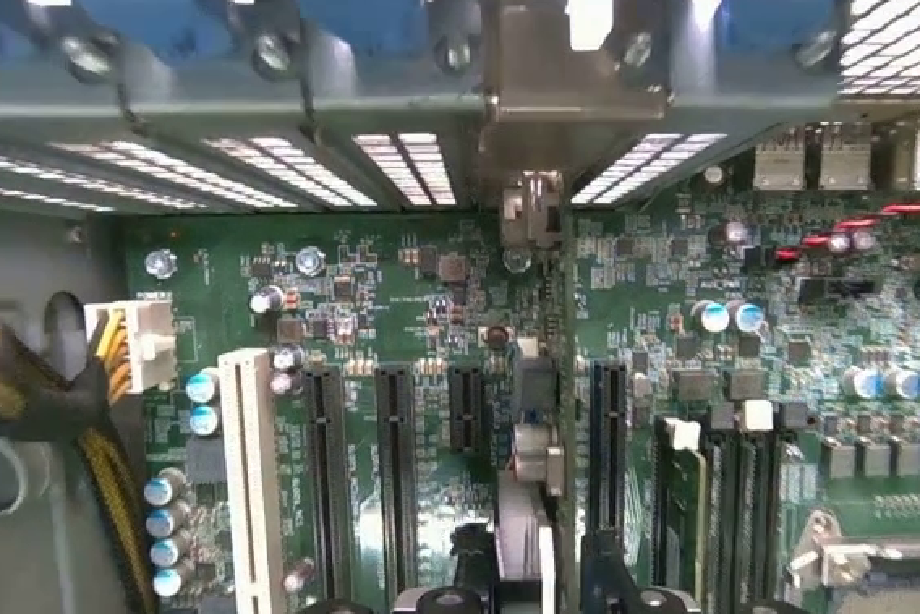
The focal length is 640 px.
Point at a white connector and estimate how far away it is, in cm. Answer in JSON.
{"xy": [148, 318], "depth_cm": 16.7}
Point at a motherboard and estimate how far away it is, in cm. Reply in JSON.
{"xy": [796, 383], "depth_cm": 19.0}
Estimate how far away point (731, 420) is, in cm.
17.2
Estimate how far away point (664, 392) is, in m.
0.189
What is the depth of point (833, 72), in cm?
7.3
